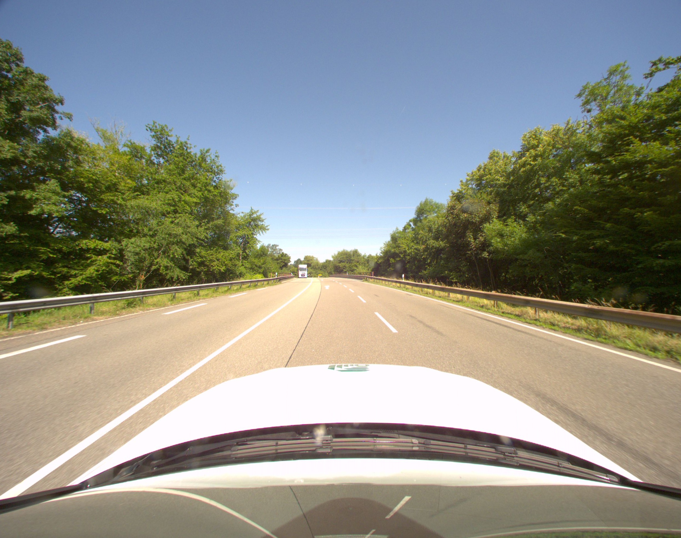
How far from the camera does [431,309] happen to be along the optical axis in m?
9.48

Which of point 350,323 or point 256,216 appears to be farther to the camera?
point 256,216

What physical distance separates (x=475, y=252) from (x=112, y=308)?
862 inches

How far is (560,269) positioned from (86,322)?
21350mm

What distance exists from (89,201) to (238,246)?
747 inches

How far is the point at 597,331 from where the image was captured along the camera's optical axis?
595 centimetres

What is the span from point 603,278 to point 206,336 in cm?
1285

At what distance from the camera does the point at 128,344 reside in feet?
17.6

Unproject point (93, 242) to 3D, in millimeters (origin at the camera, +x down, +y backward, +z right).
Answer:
(-1549, -16063, -15839)

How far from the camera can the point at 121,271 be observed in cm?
1867

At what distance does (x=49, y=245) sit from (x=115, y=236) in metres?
3.18

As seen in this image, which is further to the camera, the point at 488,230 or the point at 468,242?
the point at 468,242

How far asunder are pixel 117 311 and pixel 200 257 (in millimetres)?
14627

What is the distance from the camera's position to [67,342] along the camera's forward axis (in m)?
5.62

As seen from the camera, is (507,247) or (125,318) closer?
(125,318)

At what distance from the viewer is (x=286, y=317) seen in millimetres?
8342

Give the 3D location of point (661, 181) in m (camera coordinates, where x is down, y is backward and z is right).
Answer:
(-2.65, -7.95, 9.87)

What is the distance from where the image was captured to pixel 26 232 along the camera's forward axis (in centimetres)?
1338

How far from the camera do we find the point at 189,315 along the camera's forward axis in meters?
8.82

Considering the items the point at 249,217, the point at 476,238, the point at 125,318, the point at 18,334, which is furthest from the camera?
the point at 249,217

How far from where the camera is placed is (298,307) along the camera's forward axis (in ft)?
34.5

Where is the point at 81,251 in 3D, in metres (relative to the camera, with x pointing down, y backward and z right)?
(-1.00, -16.06, -16.63)

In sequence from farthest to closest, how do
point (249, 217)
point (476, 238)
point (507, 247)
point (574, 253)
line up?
point (249, 217) → point (476, 238) → point (507, 247) → point (574, 253)
